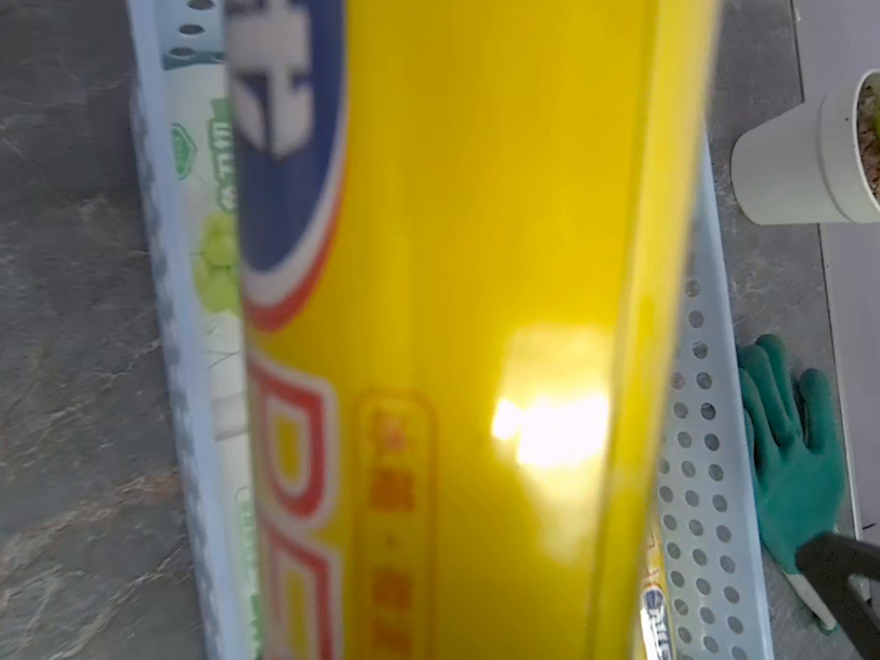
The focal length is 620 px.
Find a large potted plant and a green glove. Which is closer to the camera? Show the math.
Large potted plant: pixel (840, 163), depth ~ 38.9 cm
Green glove: pixel (791, 423), depth ~ 43.9 cm
Depths: 38.9 < 43.9
Closer: large potted plant
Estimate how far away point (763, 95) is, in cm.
49.5
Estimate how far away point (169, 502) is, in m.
0.24
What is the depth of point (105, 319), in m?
0.23
